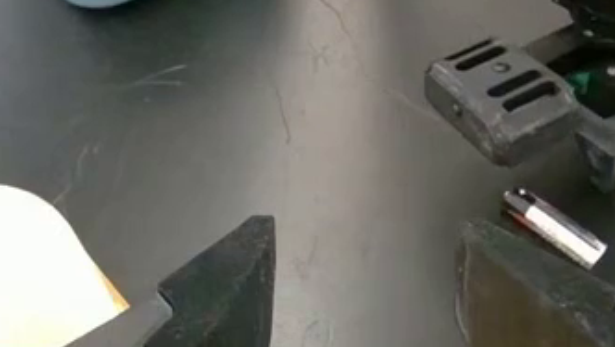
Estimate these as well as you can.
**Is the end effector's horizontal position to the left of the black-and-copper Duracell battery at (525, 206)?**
Yes

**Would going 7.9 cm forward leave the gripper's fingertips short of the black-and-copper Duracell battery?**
Yes

